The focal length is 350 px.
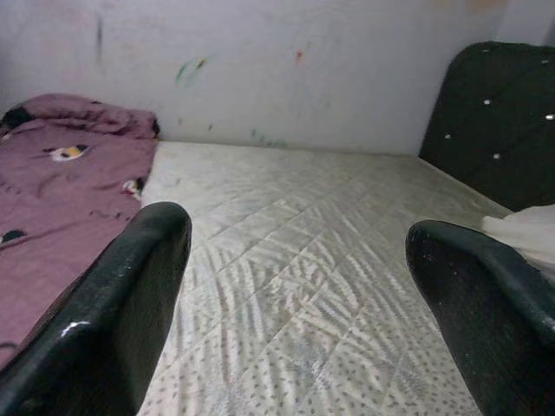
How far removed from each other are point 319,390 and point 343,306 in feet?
0.651

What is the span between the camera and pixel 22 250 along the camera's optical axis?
0.665 meters

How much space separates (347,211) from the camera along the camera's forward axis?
3.474 ft

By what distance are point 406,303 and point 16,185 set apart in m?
0.946

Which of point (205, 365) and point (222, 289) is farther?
point (222, 289)

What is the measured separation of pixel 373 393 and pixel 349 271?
29.8cm

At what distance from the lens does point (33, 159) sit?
3.216ft

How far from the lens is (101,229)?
0.760 meters

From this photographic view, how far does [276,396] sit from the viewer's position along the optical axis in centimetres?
49.3

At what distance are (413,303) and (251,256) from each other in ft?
1.158

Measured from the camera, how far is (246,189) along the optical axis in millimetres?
1096

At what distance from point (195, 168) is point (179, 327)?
0.690 meters

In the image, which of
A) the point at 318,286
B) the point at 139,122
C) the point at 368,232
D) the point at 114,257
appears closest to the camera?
the point at 114,257

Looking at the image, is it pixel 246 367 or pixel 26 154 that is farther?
pixel 26 154

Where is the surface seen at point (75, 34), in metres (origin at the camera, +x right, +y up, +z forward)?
(-0.677, 0.578, 1.169)

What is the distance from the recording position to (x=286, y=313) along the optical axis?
644 mm

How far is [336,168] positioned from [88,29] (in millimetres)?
993

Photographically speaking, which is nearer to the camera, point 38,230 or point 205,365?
point 205,365

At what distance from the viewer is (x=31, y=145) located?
1.065 m

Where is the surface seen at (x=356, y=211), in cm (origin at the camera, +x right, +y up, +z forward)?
(23.6, -1.1, 107.7)

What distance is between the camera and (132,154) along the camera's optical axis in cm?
111.7

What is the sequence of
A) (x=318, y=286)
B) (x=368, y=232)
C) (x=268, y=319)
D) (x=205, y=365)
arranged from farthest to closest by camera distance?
1. (x=368, y=232)
2. (x=318, y=286)
3. (x=268, y=319)
4. (x=205, y=365)

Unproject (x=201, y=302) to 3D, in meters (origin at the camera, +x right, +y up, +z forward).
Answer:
(-0.140, -0.171, 0.636)
